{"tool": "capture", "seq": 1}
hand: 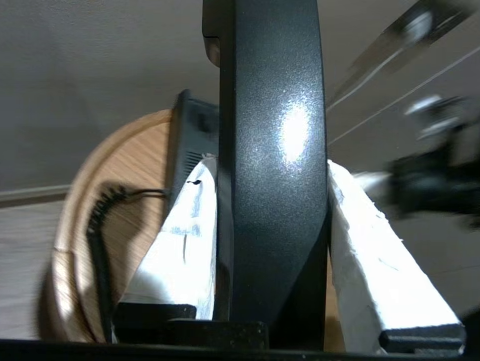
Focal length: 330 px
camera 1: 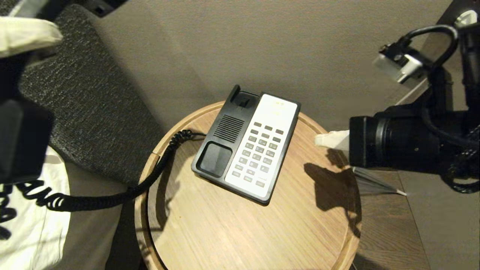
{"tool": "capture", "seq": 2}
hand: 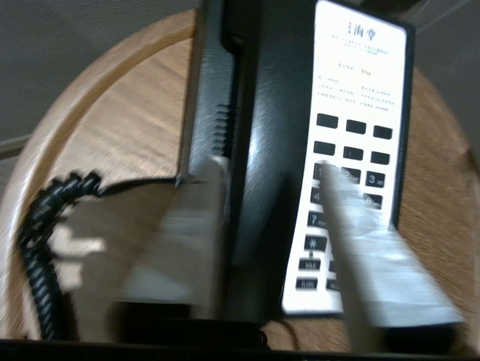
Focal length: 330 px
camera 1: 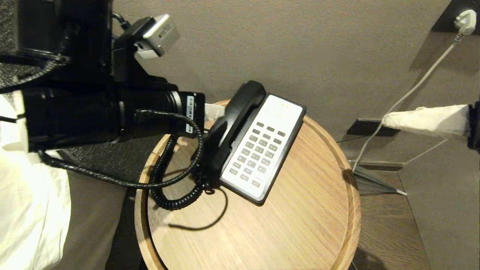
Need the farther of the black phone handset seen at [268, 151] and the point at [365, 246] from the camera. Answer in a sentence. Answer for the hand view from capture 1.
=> Ranking the black phone handset seen at [268, 151] and the point at [365, 246] by depth, the farther comes out as the black phone handset seen at [268, 151].
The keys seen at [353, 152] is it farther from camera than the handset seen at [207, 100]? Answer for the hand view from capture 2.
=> Yes.
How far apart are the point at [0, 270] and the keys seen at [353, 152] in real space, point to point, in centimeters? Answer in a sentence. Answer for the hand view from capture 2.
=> Measured in 3D, the distance from the point at [0, 270] to the keys seen at [353, 152] is 22.0 cm.
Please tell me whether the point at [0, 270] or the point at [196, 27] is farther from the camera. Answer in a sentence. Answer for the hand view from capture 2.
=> Of the point at [0, 270] and the point at [196, 27], the more distant from the viewpoint is the point at [196, 27].
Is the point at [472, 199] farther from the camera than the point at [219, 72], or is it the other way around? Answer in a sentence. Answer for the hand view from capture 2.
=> Looking at the point at [472, 199] and the point at [219, 72], the one further back is the point at [472, 199].
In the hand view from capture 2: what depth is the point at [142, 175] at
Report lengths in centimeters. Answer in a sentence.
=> The point at [142, 175] appears at a camera distance of 21.5 cm.
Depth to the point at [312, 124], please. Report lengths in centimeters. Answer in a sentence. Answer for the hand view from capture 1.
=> The point at [312, 124] is at a depth of 9.9 cm.
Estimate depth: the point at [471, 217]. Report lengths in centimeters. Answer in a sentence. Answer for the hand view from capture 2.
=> The point at [471, 217] lies at roughly 32.9 cm from the camera.
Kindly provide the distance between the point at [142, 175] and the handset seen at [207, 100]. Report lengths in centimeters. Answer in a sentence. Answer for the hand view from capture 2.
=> The real-world distance between the point at [142, 175] and the handset seen at [207, 100] is approximately 6.9 cm.
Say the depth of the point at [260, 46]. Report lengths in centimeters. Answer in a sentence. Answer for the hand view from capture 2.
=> The camera is separated from the point at [260, 46] by 17.4 cm.
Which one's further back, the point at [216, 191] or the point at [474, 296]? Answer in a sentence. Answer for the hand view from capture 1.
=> Of the point at [216, 191] and the point at [474, 296], the camera is farther from the point at [474, 296].
